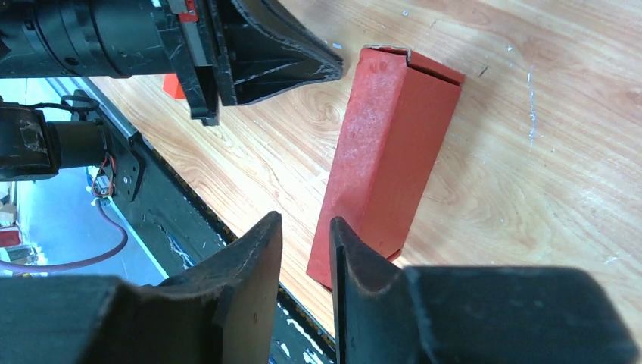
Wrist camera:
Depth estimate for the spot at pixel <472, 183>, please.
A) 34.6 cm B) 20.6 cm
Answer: B
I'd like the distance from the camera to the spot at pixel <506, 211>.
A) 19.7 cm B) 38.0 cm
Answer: A
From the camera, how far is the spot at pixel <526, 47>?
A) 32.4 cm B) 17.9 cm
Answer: B
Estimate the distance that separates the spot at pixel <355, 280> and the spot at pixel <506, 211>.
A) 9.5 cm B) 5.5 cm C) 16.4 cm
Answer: C
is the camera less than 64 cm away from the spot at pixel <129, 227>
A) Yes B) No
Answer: A
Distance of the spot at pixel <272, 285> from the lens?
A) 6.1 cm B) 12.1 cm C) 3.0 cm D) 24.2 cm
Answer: B
